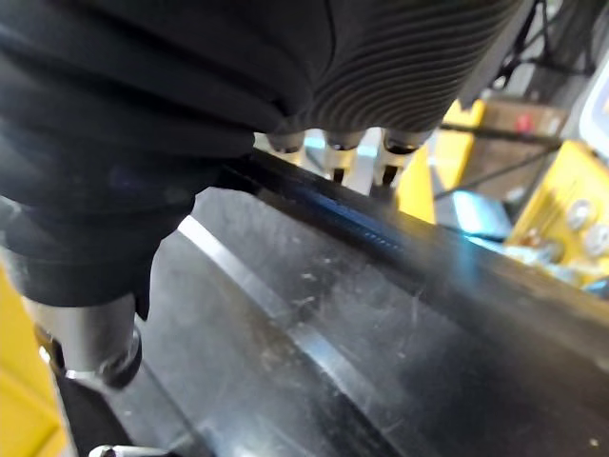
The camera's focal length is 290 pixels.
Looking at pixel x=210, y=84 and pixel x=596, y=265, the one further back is pixel x=596, y=265.
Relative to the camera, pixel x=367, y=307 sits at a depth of 9.6 cm.
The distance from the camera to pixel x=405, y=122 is 9.3 cm.
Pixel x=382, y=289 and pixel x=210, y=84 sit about 6.8 cm from each other.
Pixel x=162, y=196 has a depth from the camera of 6.5 cm.
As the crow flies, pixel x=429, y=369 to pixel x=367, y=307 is 2.7 cm.
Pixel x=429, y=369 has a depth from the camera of 9.3 cm.
